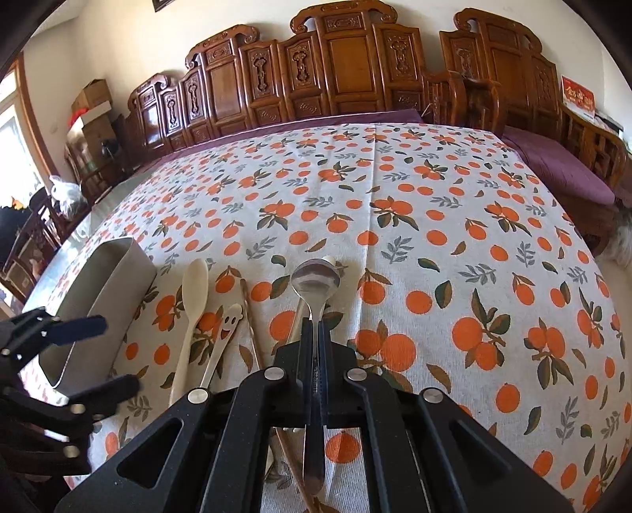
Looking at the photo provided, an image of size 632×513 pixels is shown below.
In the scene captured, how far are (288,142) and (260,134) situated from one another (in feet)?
2.085

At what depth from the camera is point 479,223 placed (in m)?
0.215

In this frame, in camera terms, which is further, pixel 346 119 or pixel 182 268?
pixel 346 119

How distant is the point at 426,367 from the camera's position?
0.138 metres

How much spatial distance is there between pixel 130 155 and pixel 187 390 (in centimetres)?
220.2

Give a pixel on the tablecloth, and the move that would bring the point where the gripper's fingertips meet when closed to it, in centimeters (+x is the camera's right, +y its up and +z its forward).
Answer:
(434, 220), offset (12.4, 8.4, 10.0)

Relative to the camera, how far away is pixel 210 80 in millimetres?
1015

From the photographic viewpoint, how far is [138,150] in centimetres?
141.1

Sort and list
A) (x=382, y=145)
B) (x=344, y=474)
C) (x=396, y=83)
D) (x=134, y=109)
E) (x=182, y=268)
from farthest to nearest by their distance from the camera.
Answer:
(x=134, y=109)
(x=396, y=83)
(x=382, y=145)
(x=182, y=268)
(x=344, y=474)

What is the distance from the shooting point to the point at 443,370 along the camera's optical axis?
0.134 metres

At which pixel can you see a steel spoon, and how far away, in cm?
[316, 282], 15.0 cm

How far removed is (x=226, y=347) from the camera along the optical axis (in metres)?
0.178

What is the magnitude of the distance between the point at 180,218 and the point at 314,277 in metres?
0.301

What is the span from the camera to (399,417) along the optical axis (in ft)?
0.188

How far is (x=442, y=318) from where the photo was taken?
15.9 centimetres

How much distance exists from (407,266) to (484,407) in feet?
0.427

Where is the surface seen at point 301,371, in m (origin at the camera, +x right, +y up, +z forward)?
(-0.005, -0.038, 0.083)

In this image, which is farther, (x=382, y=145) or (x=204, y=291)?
(x=382, y=145)

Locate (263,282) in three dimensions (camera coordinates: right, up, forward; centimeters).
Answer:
(-4.7, -1.4, 21.7)
